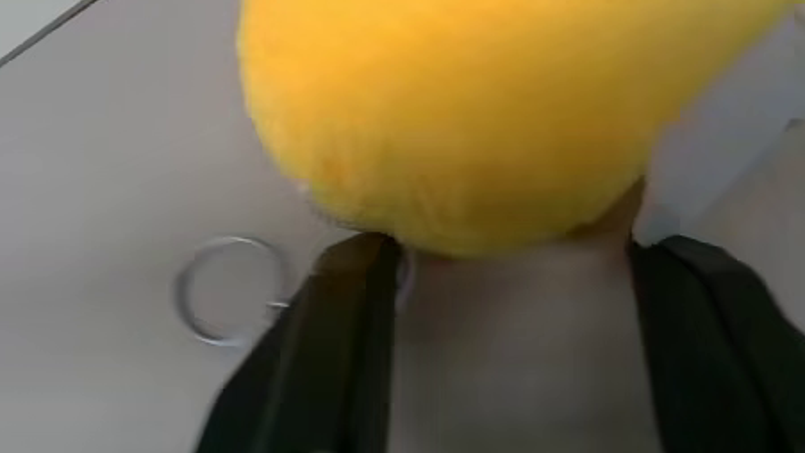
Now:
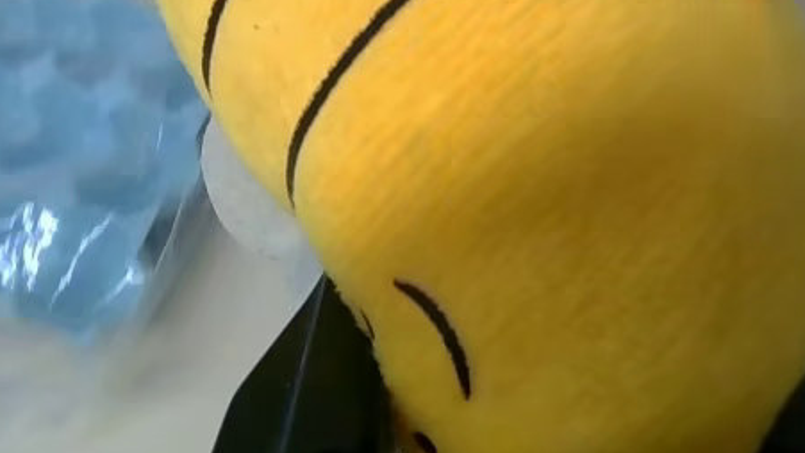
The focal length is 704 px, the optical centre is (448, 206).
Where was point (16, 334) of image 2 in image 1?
out of view
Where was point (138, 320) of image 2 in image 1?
out of view
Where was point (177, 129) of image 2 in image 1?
out of view
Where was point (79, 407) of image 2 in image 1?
out of view
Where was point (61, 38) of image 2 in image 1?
out of view
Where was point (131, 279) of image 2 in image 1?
out of view
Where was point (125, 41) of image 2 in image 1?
out of view
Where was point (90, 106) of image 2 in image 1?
out of view
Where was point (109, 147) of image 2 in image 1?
out of view
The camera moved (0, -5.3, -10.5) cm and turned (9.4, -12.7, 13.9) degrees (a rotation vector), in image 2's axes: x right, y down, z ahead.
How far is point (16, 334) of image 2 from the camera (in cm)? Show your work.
Same point in image 1: out of view, so can't triangulate
Depth ≈ 26.4 cm
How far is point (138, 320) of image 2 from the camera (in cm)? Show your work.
Same point in image 1: out of view, so can't triangulate
Depth ≈ 26.9 cm
